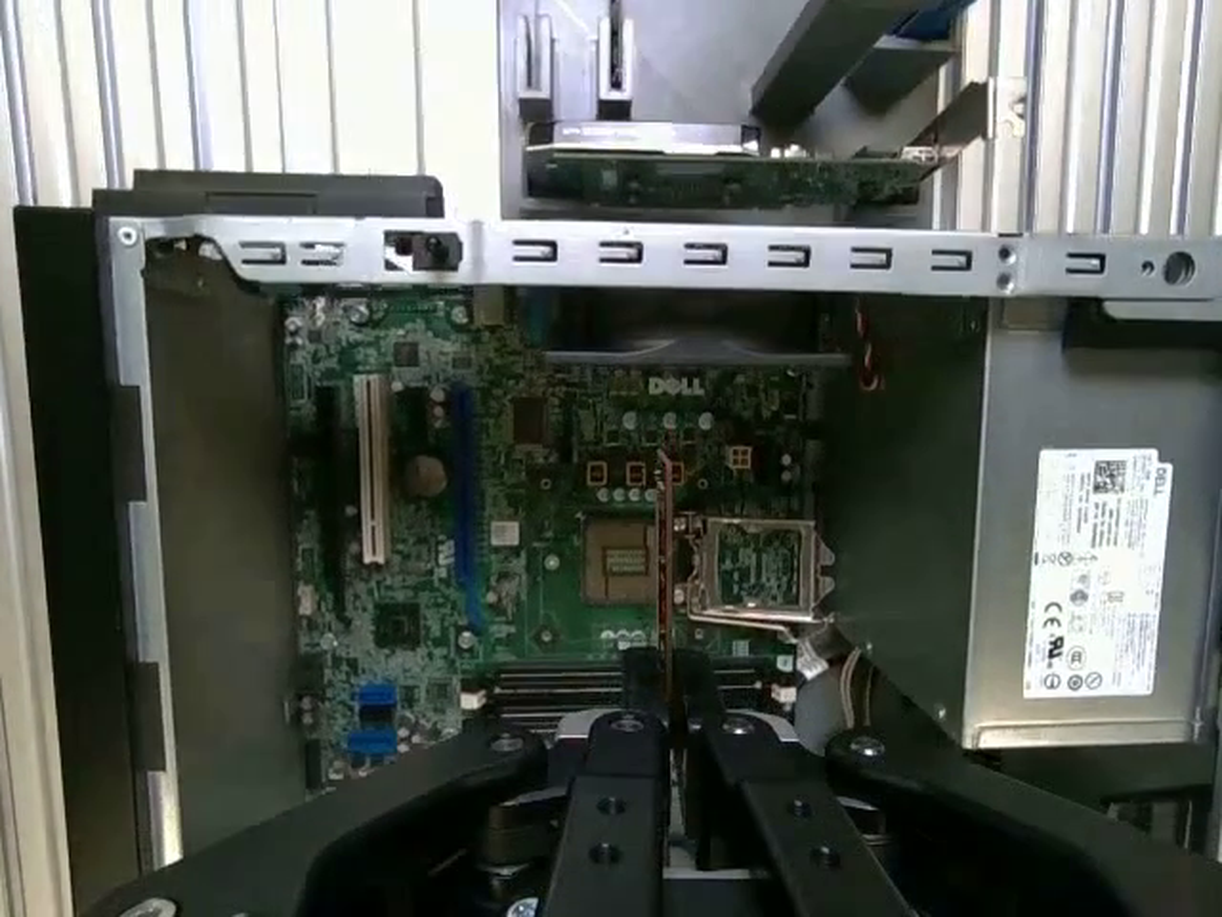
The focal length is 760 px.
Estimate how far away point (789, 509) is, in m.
0.366
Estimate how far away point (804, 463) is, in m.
0.368
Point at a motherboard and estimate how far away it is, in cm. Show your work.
Position in the image: (478, 495)
Edges: (294, 542), (809, 523)
Apparent size = sqrt((809 - 294)**2 + (542 - 523)**2) = 515 px
Actual size ~ 24.3 cm
Distance from the camera = focal length * actual size / apparent size = 760 * 24.3 / 515 = 35.9 cm
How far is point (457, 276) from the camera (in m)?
0.195
